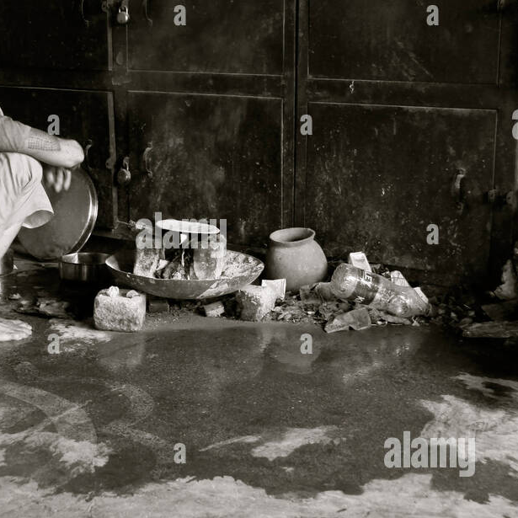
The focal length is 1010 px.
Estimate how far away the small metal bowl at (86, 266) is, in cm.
452.0
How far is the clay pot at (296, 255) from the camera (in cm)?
439.1
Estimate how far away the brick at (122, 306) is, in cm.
400.4
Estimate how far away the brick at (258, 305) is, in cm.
415.6
